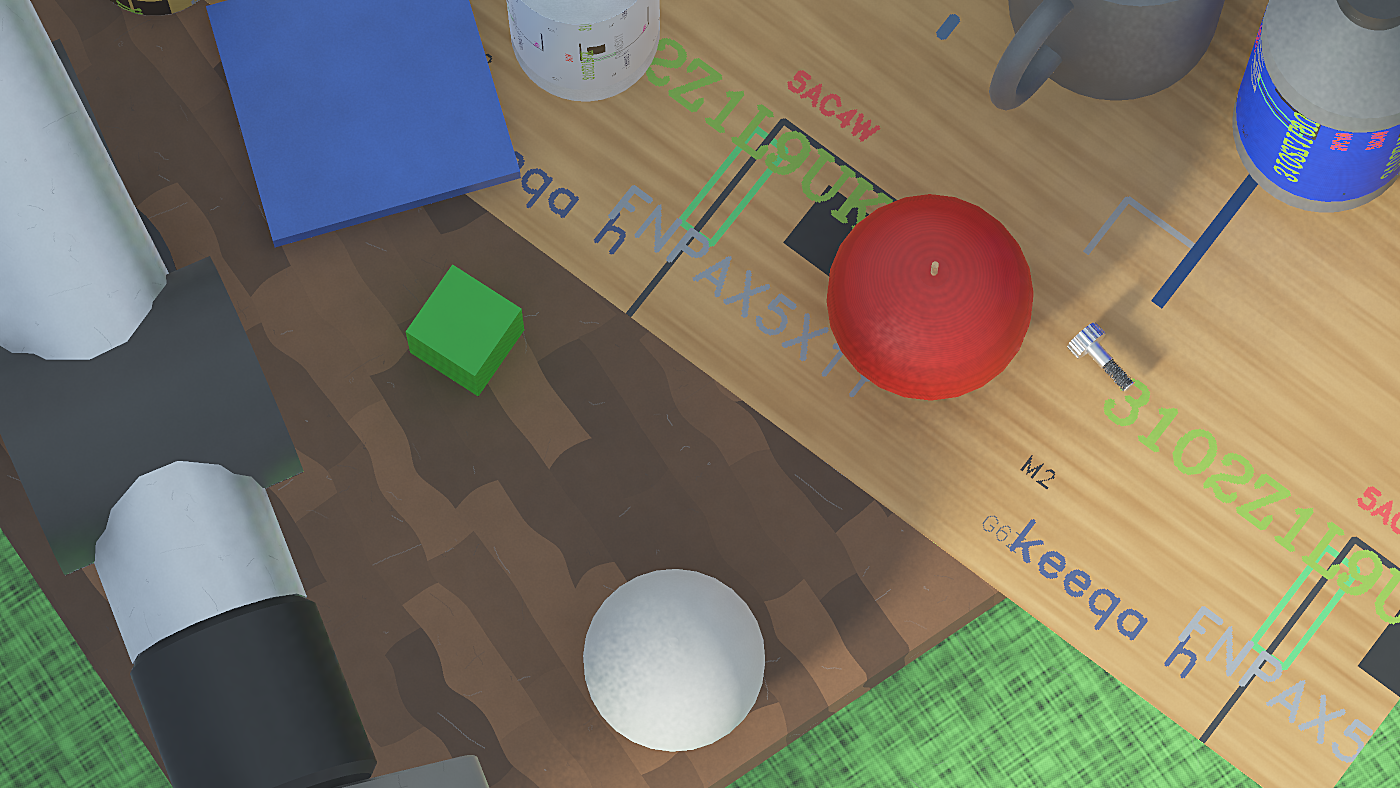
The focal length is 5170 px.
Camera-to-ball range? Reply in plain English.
It's 1.9 metres away.
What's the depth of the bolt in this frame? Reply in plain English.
1.9 metres, roughly.
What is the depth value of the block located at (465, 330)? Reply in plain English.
The camera is 1.9 metres from the block located at (465, 330).
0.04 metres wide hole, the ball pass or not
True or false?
false
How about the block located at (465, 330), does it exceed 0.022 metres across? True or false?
true
